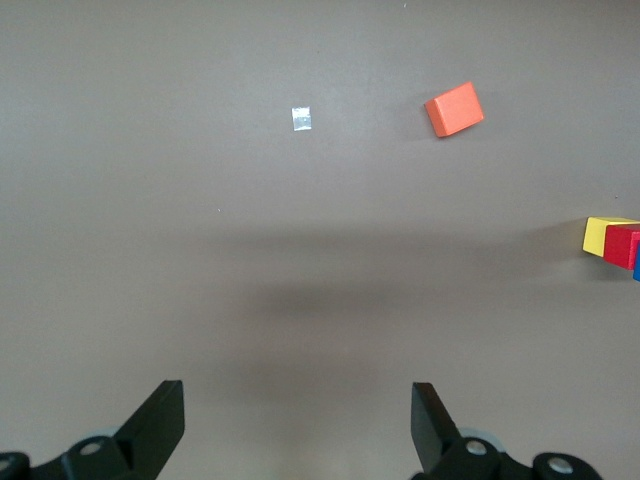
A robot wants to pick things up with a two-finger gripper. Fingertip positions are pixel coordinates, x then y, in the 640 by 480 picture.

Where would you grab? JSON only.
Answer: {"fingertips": [[436, 81], [462, 142]]}

